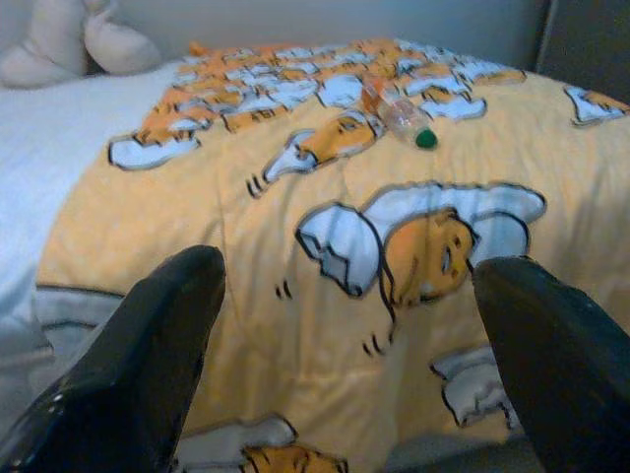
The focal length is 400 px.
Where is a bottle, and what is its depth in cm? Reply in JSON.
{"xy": [404, 118], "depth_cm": 60.9}
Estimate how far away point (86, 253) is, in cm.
42.0
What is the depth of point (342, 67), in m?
1.04
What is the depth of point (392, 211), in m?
0.47
